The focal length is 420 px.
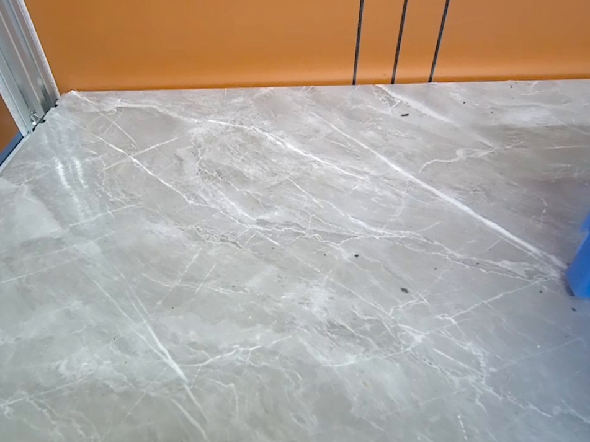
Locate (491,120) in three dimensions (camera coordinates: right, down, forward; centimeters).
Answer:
(15.5, -7.3, 35.9)

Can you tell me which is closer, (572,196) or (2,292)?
(2,292)

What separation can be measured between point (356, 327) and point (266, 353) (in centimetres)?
4.9

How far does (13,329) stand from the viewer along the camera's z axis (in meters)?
0.22

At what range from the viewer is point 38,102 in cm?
42.7

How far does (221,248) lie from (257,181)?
0.221ft

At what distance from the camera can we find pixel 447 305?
0.23 metres

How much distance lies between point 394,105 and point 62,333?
12.10 inches

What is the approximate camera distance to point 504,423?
18.2 cm

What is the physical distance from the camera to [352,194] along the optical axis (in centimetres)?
29.5

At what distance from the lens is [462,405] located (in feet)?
0.61

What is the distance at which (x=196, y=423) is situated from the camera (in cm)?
18.0

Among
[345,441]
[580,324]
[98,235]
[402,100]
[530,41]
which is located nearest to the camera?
[345,441]

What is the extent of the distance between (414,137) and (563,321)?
169 millimetres

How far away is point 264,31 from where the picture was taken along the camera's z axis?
0.42m

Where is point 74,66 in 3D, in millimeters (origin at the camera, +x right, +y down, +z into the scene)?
(-234, -151, 434)

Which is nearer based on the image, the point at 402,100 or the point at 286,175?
the point at 286,175

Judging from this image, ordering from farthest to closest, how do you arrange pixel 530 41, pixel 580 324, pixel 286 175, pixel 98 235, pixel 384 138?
1. pixel 530 41
2. pixel 384 138
3. pixel 286 175
4. pixel 98 235
5. pixel 580 324

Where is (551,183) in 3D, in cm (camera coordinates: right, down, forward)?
(16.9, -2.1, 29.8)

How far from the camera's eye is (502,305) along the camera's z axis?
227mm

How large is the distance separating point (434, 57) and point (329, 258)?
0.28 metres

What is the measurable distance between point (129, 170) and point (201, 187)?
6.6 cm

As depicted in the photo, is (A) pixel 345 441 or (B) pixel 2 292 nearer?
(A) pixel 345 441
